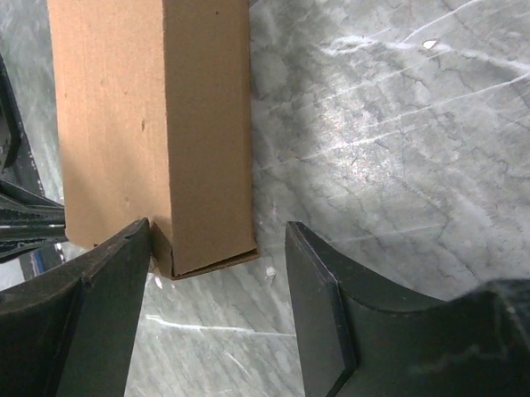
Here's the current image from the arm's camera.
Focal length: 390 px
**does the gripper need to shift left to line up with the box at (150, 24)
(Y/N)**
Y.

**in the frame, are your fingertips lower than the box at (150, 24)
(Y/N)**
Y.

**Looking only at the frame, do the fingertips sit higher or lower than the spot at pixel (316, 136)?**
Lower.

